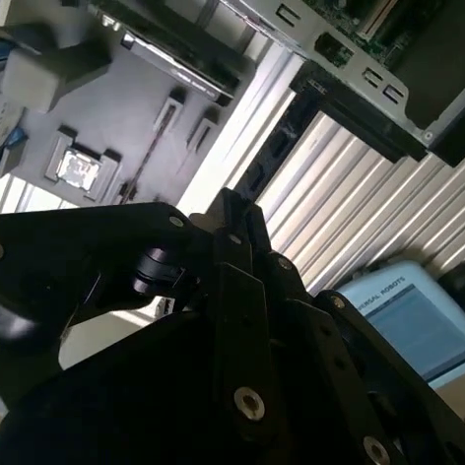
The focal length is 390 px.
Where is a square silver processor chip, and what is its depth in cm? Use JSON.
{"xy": [78, 169], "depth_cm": 38.3}
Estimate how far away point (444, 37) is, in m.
0.288
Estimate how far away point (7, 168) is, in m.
0.365
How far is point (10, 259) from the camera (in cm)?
7.3
